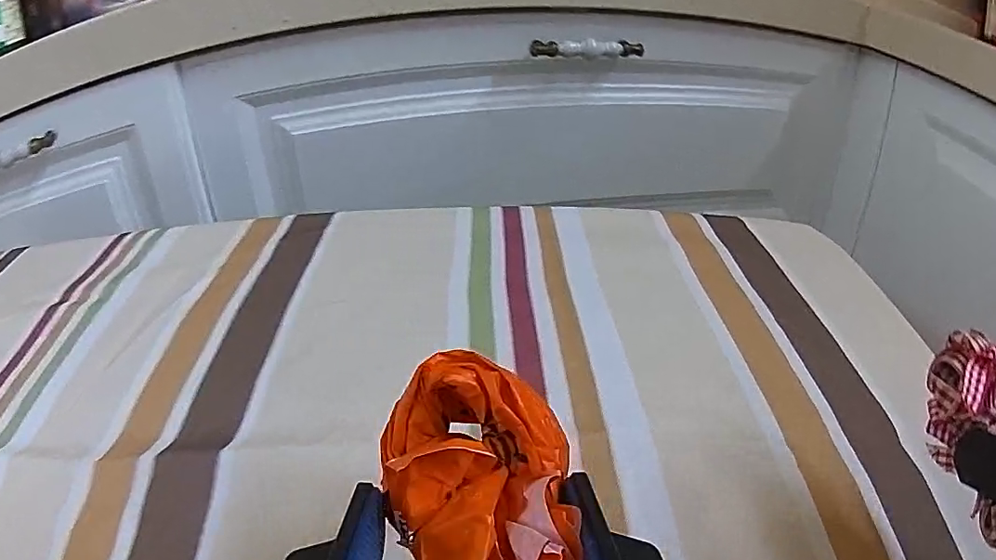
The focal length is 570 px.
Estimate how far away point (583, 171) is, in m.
0.594
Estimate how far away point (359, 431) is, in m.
0.222
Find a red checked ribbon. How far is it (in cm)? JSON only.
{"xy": [960, 392], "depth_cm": 13.1}
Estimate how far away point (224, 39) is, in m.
0.415
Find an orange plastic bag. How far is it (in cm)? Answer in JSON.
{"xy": [495, 539], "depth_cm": 10.1}
